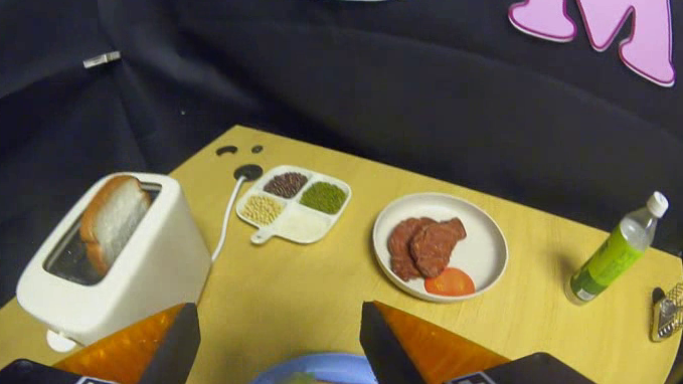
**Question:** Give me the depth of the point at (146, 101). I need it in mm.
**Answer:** ~767 mm.

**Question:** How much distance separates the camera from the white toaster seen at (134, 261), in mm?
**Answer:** ~235 mm.

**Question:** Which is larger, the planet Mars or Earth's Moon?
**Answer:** Mars is larger, with a diameter about twice that of the Moon.

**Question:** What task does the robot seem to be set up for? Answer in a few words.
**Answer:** Preparing or serving a meal

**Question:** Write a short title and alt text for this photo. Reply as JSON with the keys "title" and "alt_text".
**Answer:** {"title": "Breakfast Within Reach", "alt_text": "Two orange and black gripper fingers in front of a wooden table with a toaster, a divided dish, a plate of food and a green-labelled bottle."}

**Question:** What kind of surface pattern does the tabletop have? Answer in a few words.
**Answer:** Light wood grain

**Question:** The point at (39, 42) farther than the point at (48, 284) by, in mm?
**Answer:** ~247 mm.

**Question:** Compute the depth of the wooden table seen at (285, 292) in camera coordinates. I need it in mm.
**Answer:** ~405 mm.

